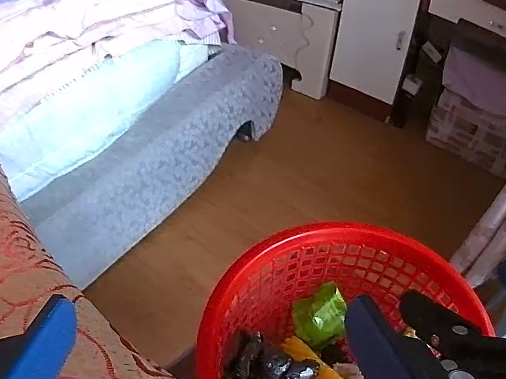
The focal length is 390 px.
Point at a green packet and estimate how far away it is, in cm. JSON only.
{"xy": [319, 319], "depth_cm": 30.5}
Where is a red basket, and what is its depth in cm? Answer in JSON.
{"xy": [372, 262], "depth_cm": 28.9}
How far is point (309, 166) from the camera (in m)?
1.198
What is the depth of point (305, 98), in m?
1.517
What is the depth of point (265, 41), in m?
1.518
